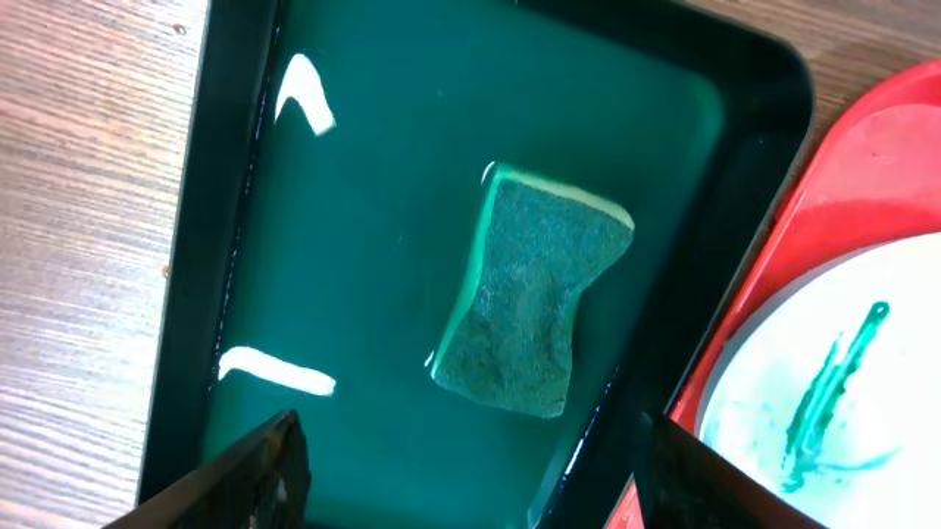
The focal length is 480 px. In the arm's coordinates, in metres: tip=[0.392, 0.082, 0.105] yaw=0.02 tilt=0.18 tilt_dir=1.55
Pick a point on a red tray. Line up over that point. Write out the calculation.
Red tray: at (831, 207)
Where the gripper would land: (468, 291)
Gap right in the picture ≈ 0.152 m
Gap up in the picture ≈ 0.028 m
Picture right, in the arm's axes = (cos(yaw), sin(yaw)) = (cos(0.02), sin(0.02)) = (1.000, 0.020)
Picture up, in the arm's axes = (-sin(yaw), cos(yaw)) = (-0.020, 1.000)
Move = gap right × picture right + gap up × picture up = 0.152 × (1.000, 0.020) + 0.028 × (-0.020, 1.000) = (0.151, 0.031) m
Target = tip + move = (0.392, 0.082) + (0.151, 0.031) = (0.543, 0.113) m
Length of the move = √(0.151² + 0.031²) = 0.154 m
Already lined up (within 0.02 m)? 0.154 ≥ 0.02, so no
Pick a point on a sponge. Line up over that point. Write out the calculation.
Sponge: at (530, 287)
Where the gripper would land: (468, 291)
Gap right in the picture ≈ 0.023 m
Gap up in the picture ≈ 0.002 m
Picture right, in the arm's axes = (cos(yaw), sin(yaw)) = (cos(0.02), sin(0.02)) = (1.000, 0.020)
Picture up, in the arm's axes = (-sin(yaw), cos(yaw)) = (-0.020, 1.000)
Move = gap right × picture right + gap up × picture up = 0.023 × (1.000, 0.020) + 0.002 × (-0.020, 1.000) = (0.023, 0.002) m
Target = tip + move = (0.392, 0.082) + (0.023, 0.002) = (0.415, 0.084) m
Length of the move = √(0.023² + 0.002²) = 0.023 m
Already lined up (within 0.02 m)? 0.023 ≥ 0.02, so no
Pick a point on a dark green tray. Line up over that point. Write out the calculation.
Dark green tray: at (369, 177)
Where the gripper would land: (468, 291)
Gap right in the picture ≈ -0.040 m
Gap up in the picture ≈ 0.040 m
Picture right, in the arm's axes = (cos(yaw), sin(yaw)) = (cos(0.02), sin(0.02)) = (1.000, 0.020)
Picture up, in the arm's axes = (-sin(yaw), cos(yaw)) = (-0.020, 1.000)
Move = gap right × picture right + gap up × picture up = -0.040 × (1.000, 0.020) + 0.040 × (-0.020, 1.000) = (-0.041, 0.039) m
Target = tip + move = (0.392, 0.082) + (-0.041, 0.039) = (0.351, 0.121) m
Length of the move = √((-0.041)² + 0.039²) = 0.057 m
Already lined up (within 0.02 m)? 0.057 ≥ 0.02, so no
